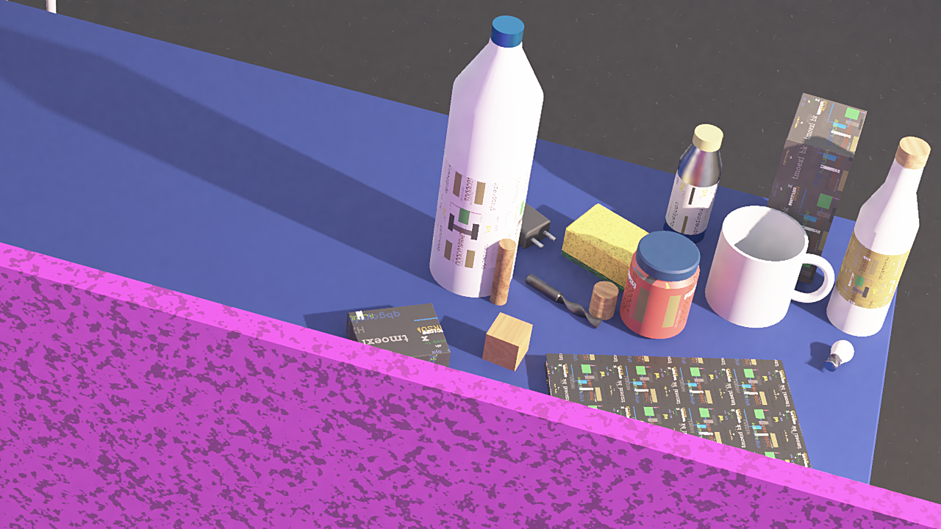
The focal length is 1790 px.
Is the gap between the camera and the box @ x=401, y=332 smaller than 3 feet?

No.

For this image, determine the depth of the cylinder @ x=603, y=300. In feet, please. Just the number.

6.0

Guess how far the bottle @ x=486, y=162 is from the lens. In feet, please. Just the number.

5.7

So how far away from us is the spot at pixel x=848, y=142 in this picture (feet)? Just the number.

6.0

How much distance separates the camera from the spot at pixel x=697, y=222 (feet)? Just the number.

6.3

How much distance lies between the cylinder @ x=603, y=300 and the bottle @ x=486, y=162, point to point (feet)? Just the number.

0.7

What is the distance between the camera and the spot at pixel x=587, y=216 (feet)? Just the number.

6.2

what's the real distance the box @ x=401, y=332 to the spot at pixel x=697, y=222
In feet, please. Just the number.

1.2

